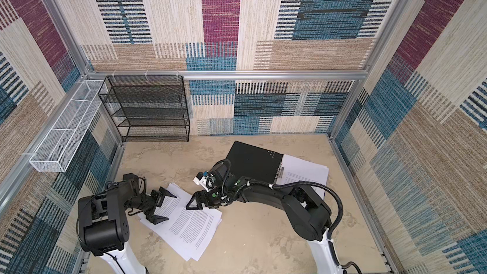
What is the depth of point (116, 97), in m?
1.027
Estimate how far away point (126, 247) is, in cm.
55.6
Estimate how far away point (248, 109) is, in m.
1.149
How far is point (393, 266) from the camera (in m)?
0.857
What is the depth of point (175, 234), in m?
0.891
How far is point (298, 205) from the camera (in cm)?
54.7
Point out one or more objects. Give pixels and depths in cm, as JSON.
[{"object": "red and black ring binder", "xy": [259, 164], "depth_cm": 111.4}, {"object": "black wire mesh file rack", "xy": [145, 108], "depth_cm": 112.9}, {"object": "white wire mesh tray", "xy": [89, 96], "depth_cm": 91.6}]
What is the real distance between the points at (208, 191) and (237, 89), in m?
0.520
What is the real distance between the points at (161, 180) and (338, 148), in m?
0.965
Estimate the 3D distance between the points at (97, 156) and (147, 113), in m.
0.315
